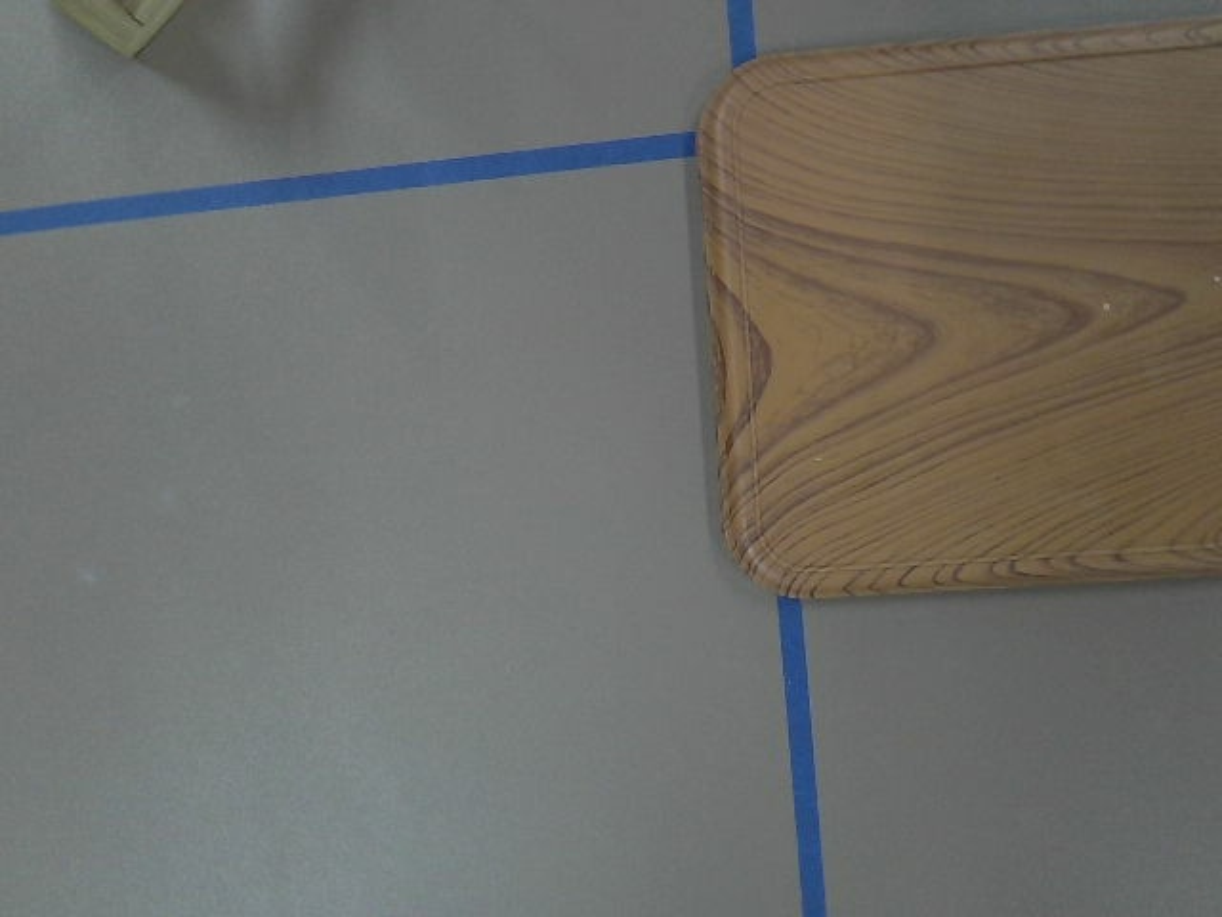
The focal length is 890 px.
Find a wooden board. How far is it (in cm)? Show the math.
Pixel: (953, 304)
Edges: (957, 43), (987, 587)
Span in pixels = sqrt((987 - 957)**2 + (587 - 43)**2) = 545 px
True span ~ 21.4 cm
Distance from the camera = focal length * true span / span in pixels = 890 * 21.4 / 545 = 34.9 cm
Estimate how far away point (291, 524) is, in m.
0.39
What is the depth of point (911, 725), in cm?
37.3
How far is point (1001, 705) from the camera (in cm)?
36.9
